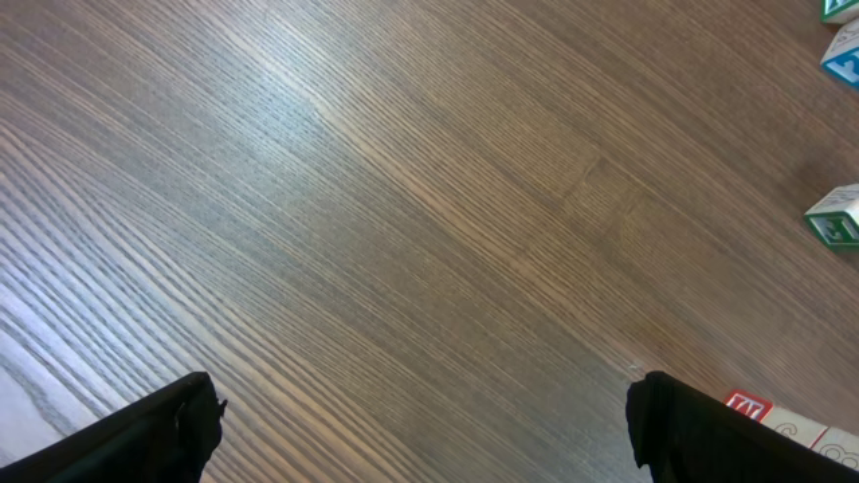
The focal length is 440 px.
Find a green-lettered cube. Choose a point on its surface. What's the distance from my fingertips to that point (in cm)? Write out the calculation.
Where the fingertips would meet: at (428, 396), depth ≈ 9.5 cm
Green-lettered cube: at (834, 215), depth ≈ 27.1 cm
Forward = object depth - fingertip depth = 27.1 - 9.5 = 17.6 cm
Right of the fingertips ≈ 25.4 cm
Down from the fingertips ≈ -5.1 cm
Total distance = √(forward² + right² + down²) = √(17.6² + 25.4² + (-5.1)²) = 31.3 cm
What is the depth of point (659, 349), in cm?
28.3
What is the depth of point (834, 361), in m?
0.291
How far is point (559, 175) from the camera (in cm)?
28.2
